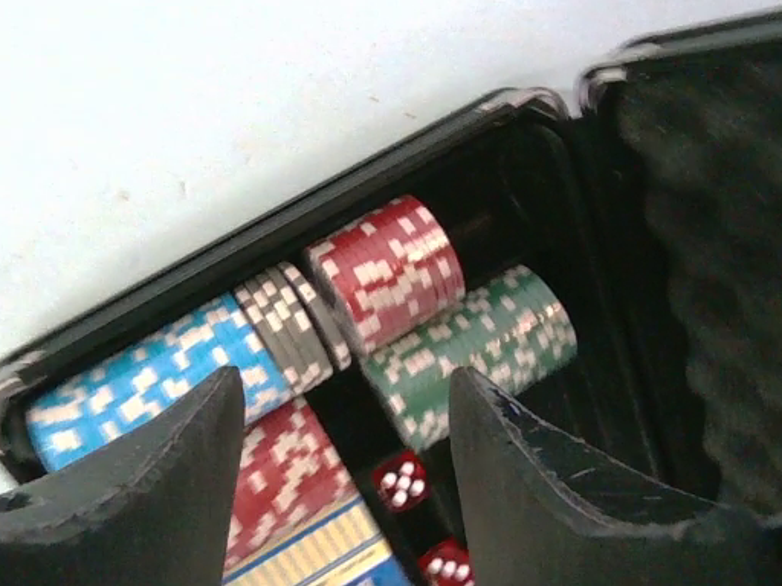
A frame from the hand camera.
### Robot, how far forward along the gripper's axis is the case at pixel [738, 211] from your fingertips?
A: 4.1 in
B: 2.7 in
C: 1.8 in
B

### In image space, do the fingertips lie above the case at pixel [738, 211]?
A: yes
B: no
B

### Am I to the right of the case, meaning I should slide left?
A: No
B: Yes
A

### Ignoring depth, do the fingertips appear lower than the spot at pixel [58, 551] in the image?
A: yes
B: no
B

